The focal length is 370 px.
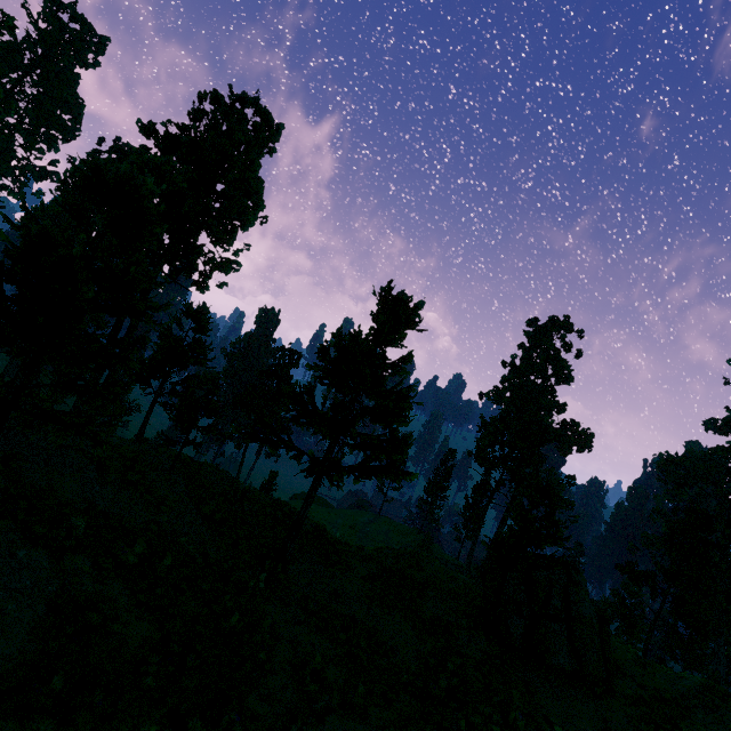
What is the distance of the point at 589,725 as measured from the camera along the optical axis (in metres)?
11.0

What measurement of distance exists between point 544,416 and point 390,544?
1249 inches

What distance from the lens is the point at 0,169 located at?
6397 cm

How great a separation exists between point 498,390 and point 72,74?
87.4m

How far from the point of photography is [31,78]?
2312 inches

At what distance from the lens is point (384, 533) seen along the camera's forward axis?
62750mm

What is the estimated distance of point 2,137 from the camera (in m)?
61.6

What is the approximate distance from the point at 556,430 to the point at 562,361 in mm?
9659

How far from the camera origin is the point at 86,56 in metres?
63.3

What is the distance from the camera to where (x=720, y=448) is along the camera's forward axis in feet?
196

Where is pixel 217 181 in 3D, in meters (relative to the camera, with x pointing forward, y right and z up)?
(24.38, -9.86, 12.30)

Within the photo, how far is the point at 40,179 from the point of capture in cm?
6156

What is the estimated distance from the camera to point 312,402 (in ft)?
42.7

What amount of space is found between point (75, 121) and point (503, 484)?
91.8 meters

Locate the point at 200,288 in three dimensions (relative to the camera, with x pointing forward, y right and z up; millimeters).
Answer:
(24875, -11233, 5247)

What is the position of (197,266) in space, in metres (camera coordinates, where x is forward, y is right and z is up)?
(25.48, -11.75, 6.89)
